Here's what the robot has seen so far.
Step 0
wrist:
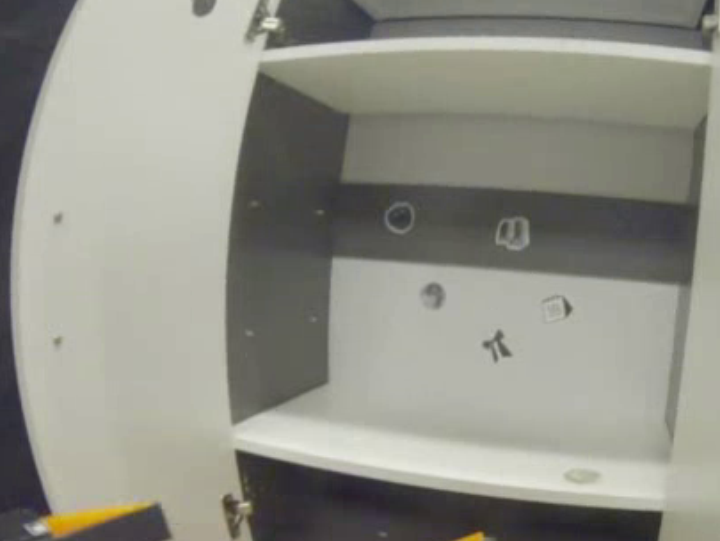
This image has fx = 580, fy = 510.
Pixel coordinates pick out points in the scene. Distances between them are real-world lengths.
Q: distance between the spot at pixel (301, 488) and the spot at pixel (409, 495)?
Straight line: 6 inches.

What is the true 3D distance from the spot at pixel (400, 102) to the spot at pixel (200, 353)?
Around 16 inches, point to point.

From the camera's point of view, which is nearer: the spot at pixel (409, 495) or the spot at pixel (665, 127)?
Closer: the spot at pixel (665, 127)

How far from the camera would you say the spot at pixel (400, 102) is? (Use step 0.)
It's about 27 inches away.

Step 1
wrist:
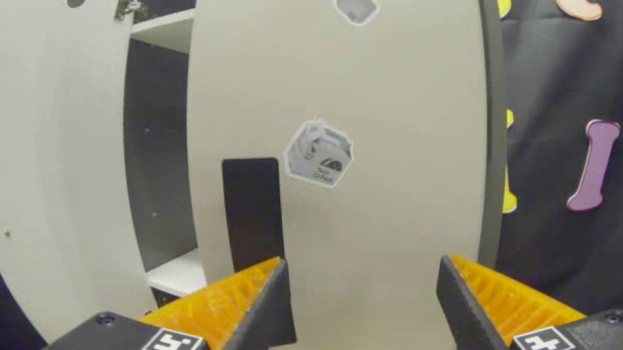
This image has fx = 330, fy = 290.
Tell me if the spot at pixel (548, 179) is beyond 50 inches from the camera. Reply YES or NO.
NO.

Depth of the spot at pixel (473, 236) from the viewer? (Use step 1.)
It's about 11 inches away.

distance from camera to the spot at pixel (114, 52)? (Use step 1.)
Its depth is about 15 inches.

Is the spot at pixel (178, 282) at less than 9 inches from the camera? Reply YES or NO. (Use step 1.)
NO.

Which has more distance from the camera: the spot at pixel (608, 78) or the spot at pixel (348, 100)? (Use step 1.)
That's the spot at pixel (608, 78).

